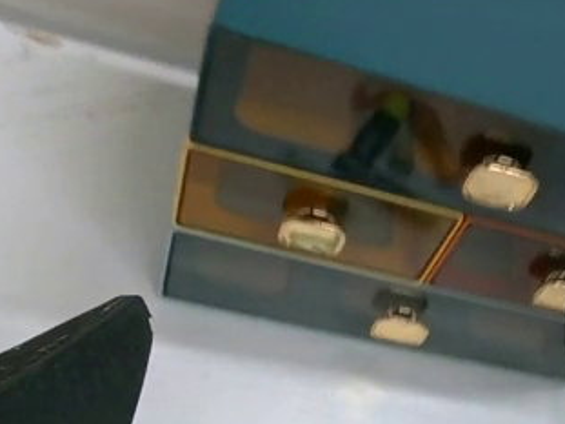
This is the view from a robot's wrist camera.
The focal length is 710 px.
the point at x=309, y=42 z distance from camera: 34.4 cm
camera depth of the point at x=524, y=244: 41.9 cm
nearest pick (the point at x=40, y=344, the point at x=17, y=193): The point at x=40, y=344
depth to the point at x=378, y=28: 36.8 cm
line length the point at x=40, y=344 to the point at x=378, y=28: 28.9 cm
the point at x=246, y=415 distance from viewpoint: 46.5 cm
